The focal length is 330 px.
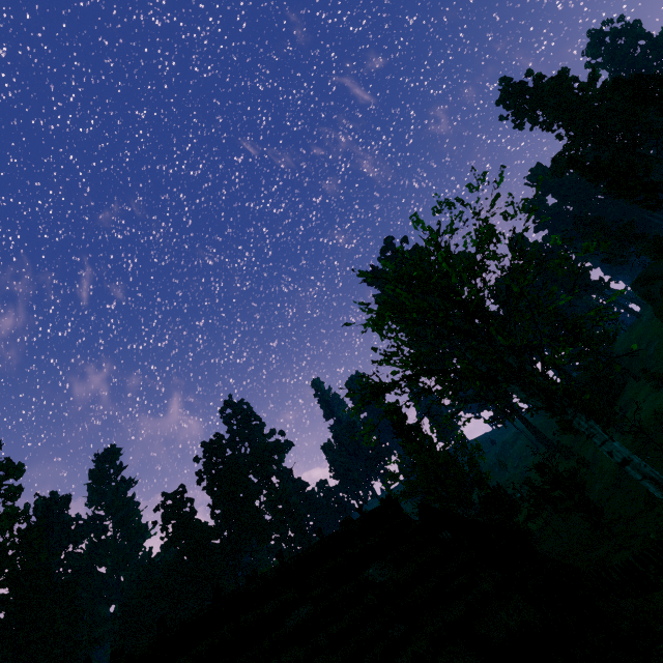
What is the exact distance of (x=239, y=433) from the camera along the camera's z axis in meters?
78.7

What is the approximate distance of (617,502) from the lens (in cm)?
2975

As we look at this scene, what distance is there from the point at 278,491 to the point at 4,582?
40788 millimetres

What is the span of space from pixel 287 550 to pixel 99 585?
42.6m

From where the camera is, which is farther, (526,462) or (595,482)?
(526,462)

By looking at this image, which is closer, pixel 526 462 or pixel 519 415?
pixel 519 415

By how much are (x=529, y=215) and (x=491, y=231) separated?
4461mm

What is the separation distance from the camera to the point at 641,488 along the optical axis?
93.6 ft

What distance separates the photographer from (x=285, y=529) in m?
73.0

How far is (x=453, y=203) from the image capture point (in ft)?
42.1

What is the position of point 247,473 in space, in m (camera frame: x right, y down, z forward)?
(-17.21, 29.03, 67.56)

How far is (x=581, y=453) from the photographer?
56938mm

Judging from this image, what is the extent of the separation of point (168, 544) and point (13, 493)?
992 inches

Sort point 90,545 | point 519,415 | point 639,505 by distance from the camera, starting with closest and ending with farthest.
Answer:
point 639,505, point 519,415, point 90,545

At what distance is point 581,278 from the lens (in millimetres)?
74562

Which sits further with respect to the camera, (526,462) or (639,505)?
(526,462)

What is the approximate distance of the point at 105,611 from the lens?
73.2m

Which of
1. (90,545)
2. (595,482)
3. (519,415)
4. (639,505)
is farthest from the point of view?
(90,545)

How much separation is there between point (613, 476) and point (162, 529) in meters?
67.5

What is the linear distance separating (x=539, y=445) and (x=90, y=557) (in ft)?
354

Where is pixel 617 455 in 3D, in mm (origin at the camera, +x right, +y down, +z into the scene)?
(9586, 4143, 11094)

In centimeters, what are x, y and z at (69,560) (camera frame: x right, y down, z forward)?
(-6214, 5451, 7875)

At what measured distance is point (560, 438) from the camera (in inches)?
2790
